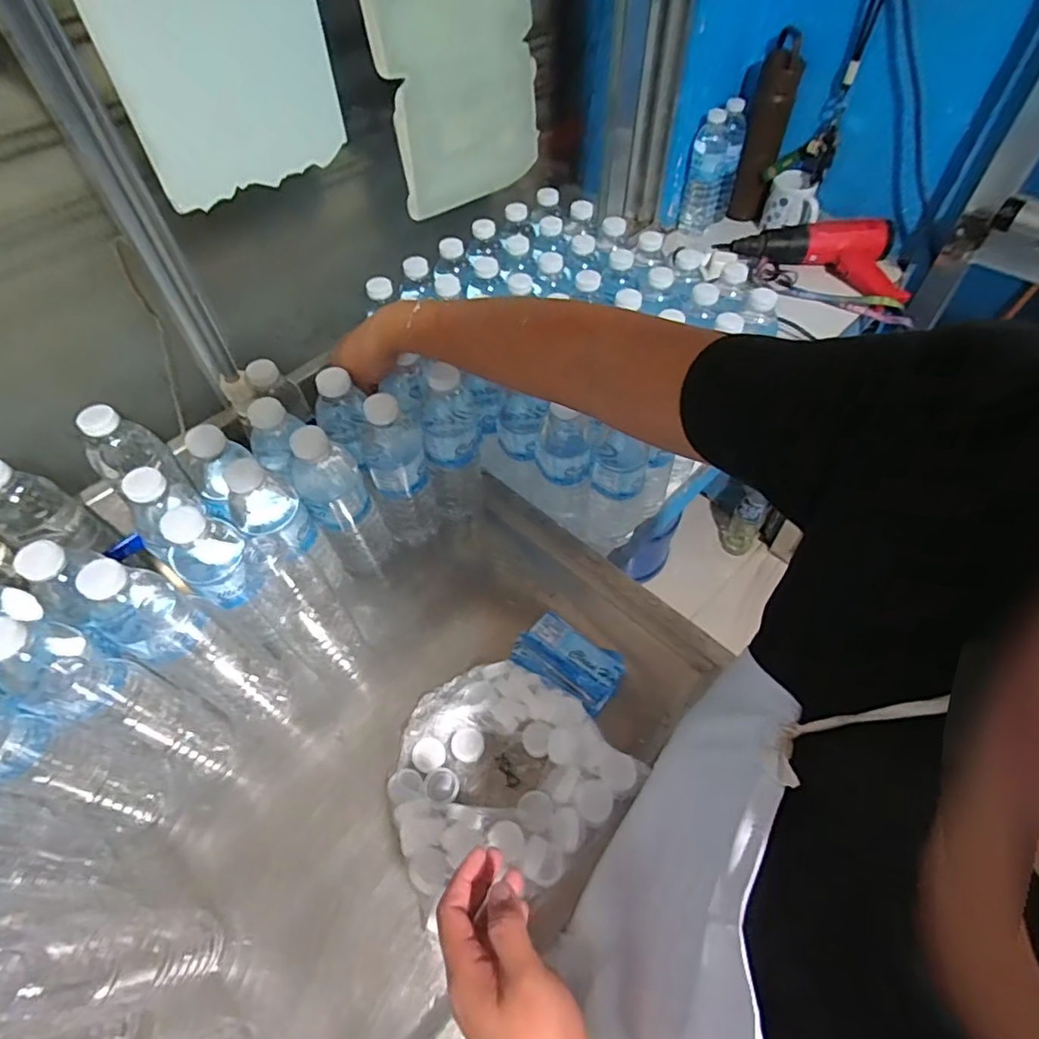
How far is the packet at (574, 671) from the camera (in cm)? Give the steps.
Edge pixels: (521, 633), (614, 694)
Actual size ≈ 11.5 cm
Apparent size = √((614 − 521)² + (694 − 633)²) = 111 px
Focal length ≈ 570 px
Distance = focal length × actual size ÷ apparent size = 570 × 11.5 ÷ 111 = 59.1 cm
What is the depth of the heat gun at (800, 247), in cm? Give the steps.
Edge pixels: (717, 245), (903, 305)
Actual size ≈ 34.7 cm
Apparent size = √((903 − 717)² + (305 − 245)²) = 195 px
Distance = focal length × actual size ÷ apparent size = 570 × 34.7 ÷ 195 = 101.4 cm
